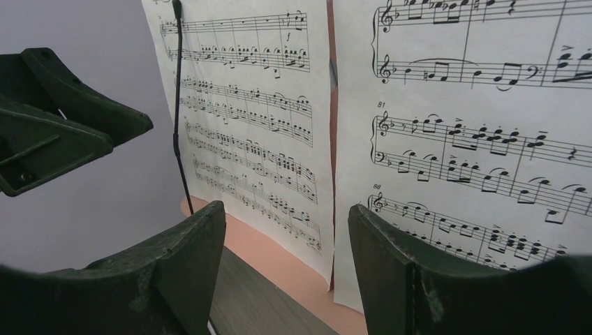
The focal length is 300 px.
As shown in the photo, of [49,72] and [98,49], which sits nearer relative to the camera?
[49,72]

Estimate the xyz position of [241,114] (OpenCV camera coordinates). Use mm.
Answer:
(-38, -42, 225)

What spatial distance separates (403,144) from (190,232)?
99 millimetres

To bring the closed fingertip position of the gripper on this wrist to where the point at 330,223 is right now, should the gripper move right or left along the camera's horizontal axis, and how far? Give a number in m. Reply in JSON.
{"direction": "right", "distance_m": 0.027}

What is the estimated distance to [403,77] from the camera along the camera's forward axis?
0.418 ft

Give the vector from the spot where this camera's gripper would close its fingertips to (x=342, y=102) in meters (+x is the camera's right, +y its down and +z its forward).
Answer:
(0.028, -0.052, 0.003)

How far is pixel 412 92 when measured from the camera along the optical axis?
0.127 meters

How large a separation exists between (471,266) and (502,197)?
0.063 m

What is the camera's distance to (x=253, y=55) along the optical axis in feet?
0.622

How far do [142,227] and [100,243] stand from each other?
99mm

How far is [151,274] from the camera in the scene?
0.071 m

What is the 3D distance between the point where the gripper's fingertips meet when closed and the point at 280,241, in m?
0.114

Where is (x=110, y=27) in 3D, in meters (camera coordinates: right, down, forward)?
(-0.332, -0.263, 0.547)

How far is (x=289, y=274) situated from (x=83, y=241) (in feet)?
2.259

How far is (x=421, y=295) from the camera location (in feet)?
0.220

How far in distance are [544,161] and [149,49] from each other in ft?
2.176

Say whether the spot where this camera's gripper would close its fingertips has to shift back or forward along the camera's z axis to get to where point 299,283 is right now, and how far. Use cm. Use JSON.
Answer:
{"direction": "forward", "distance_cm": 7.4}

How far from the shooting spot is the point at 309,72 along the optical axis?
15.9 centimetres

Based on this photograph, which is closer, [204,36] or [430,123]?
[430,123]

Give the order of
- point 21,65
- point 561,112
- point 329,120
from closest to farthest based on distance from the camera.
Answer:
point 561,112 < point 329,120 < point 21,65

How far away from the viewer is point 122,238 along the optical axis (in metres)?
0.764

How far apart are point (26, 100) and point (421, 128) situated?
11.36 inches

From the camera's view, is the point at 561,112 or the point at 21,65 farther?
the point at 21,65

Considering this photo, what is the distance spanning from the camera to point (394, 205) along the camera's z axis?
0.507ft

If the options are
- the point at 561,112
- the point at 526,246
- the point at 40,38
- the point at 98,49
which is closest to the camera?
the point at 561,112

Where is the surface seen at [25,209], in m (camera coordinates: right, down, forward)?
(-0.541, 0.077, 0.605)

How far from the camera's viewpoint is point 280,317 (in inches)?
26.99
